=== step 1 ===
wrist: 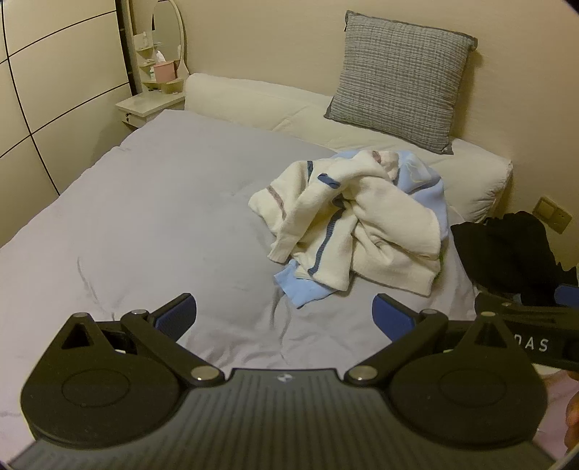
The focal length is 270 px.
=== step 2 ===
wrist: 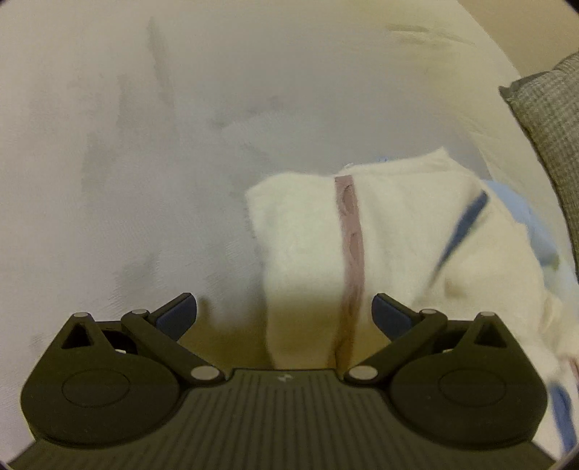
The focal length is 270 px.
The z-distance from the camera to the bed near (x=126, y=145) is 15.4 centimetres.
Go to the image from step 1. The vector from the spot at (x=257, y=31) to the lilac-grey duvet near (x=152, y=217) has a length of 86.0 centimetres.
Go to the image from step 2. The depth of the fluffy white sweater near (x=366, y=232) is 16.8 centimetres.
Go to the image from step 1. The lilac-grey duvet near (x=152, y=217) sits 64.0 centimetres from the camera.
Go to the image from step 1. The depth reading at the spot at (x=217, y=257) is 56.9 centimetres.
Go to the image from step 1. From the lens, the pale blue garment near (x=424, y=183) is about 55.8 centimetres away.
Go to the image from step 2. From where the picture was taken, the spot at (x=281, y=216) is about 17.4 centimetres away.
